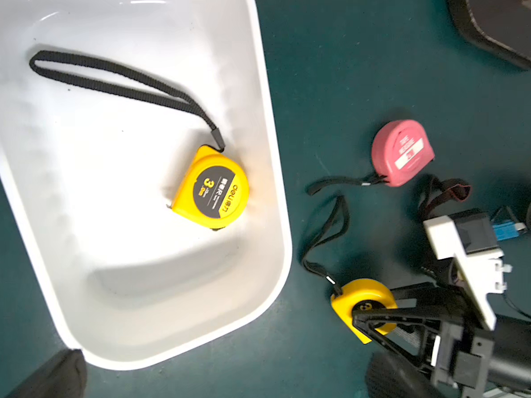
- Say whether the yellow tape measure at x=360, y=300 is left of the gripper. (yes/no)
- No.
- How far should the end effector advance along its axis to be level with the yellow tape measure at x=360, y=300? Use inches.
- 6.5 inches.
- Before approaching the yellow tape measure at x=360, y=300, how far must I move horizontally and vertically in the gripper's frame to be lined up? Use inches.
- 5.3 inches to the right / 5.3 inches down.
